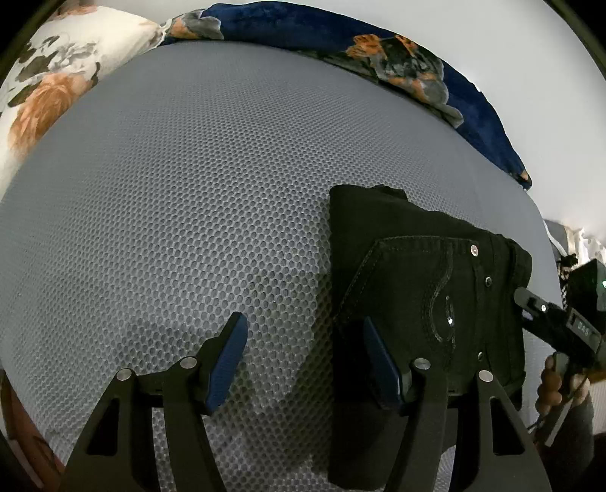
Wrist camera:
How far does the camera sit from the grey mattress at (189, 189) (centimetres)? 16.3 cm
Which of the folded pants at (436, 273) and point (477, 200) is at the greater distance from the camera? Point (477, 200)
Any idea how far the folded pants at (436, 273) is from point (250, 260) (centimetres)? 12.1 cm
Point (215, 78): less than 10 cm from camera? No
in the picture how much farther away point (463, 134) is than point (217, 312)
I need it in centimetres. 24.3 cm
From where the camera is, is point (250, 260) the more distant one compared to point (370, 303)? Yes
